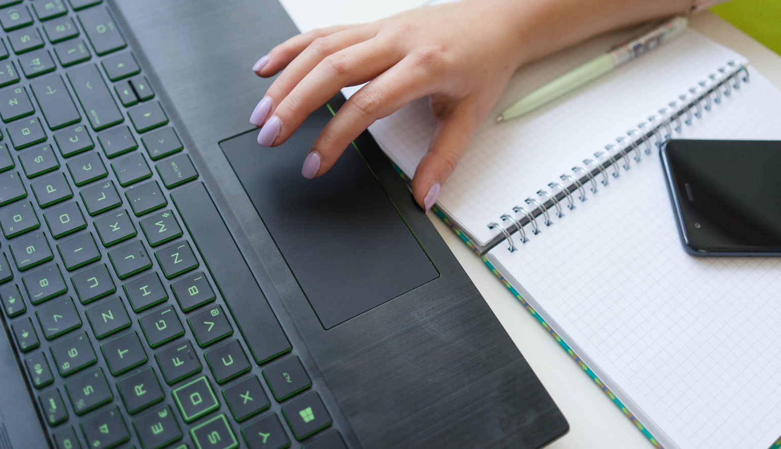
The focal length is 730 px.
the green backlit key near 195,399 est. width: 0.6 inches.
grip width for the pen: 0.5 inches.
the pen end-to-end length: 5.4 inches.
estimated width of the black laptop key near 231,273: 0.7 inches.
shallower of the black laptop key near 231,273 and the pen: The black laptop key.
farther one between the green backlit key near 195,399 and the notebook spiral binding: The notebook spiral binding.
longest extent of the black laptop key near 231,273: 3.7 inches.
